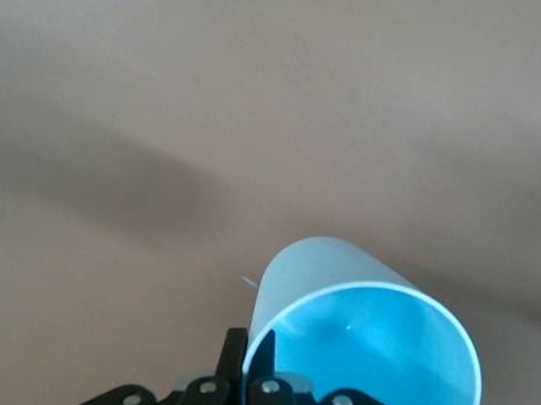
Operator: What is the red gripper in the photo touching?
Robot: The gripper is black, not red, and it is touching a cup.
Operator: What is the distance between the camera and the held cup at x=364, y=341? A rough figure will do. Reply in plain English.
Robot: The camera is separated from the held cup at x=364, y=341 by 21 cm.
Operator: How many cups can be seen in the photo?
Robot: Just one.
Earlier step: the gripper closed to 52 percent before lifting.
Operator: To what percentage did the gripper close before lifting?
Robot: The gripper closed to 52 percent before lifting.
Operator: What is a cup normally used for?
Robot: A cup is normally used for holding drinks.
